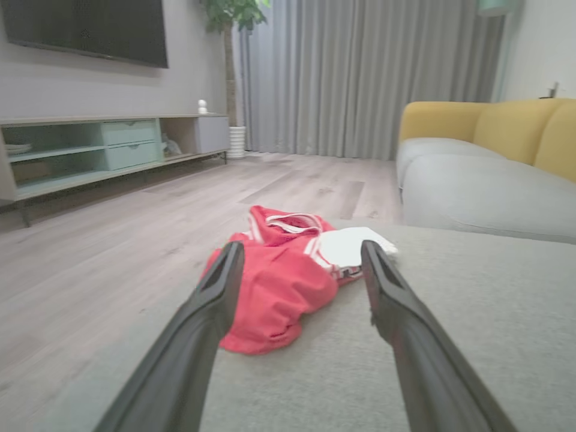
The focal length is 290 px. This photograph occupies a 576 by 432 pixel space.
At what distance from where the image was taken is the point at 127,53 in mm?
2199

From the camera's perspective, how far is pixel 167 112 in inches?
109.07

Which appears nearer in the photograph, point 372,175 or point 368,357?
point 368,357

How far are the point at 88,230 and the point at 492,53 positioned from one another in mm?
4042

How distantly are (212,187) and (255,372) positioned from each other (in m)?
2.162

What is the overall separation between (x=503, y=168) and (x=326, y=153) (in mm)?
2888

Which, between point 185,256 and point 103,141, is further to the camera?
point 103,141

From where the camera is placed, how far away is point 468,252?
388 mm

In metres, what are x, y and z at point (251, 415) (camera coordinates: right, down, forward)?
(-0.025, 0.140, 0.198)

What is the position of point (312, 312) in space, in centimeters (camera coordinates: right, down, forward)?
(2.3, 8.8, 26.4)

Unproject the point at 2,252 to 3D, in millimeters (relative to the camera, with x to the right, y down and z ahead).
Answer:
(-1227, 155, 1256)

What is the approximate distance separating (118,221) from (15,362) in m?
0.976

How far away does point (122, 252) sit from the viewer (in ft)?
4.173

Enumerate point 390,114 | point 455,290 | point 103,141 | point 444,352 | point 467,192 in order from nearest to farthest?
point 444,352
point 455,290
point 467,192
point 103,141
point 390,114

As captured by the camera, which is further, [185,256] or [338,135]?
[338,135]

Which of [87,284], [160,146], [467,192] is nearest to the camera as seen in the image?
[467,192]

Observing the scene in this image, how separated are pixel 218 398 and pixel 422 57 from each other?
3.969 metres

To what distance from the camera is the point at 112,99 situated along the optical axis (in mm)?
2243

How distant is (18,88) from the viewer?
1.674 meters

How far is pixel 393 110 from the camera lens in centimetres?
353.8

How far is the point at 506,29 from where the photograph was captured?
2920 millimetres

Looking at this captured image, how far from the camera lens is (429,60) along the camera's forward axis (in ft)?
10.765

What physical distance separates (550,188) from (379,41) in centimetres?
320.1
